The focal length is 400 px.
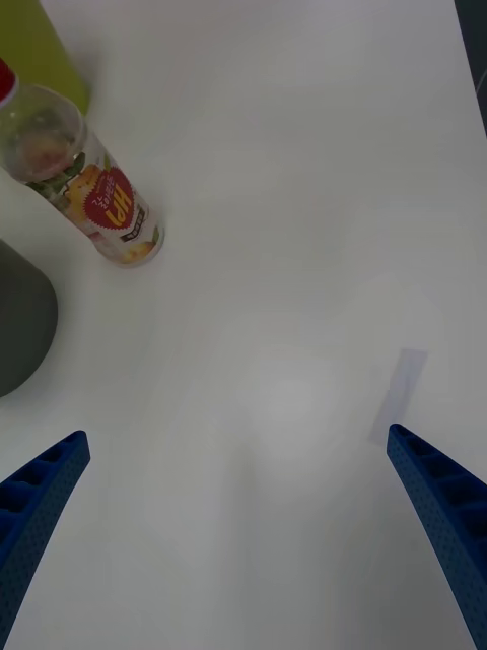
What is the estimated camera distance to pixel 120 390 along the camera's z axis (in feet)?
1.20

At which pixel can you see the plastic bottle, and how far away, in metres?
(87, 183), 0.293 metres

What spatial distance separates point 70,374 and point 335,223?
28.8 cm

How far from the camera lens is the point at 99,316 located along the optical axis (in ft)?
1.29

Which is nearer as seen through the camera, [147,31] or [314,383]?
[314,383]

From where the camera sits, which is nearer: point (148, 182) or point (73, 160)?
point (73, 160)

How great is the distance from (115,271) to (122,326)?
0.06m

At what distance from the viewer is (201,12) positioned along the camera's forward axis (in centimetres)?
48.8

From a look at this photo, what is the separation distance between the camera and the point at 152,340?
0.37 m

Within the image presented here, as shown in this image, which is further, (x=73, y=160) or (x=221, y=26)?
(x=221, y=26)

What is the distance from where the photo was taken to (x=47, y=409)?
1.239 feet

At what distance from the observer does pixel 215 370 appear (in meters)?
0.35

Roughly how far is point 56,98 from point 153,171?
17.1 centimetres

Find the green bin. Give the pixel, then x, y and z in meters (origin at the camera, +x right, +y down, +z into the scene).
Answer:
(46, 57), at (-0.204, -0.281, 0.411)

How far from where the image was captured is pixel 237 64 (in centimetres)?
45.0

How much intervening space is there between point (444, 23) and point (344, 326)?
0.34 metres

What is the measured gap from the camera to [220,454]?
0.33 m

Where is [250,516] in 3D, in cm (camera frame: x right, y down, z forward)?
(0.6, 14.9, 31.4)

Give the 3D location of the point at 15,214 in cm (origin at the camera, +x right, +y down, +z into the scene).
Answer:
(-26.1, -12.9, 45.6)

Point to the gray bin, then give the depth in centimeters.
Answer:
[22, 326], 35.2 centimeters
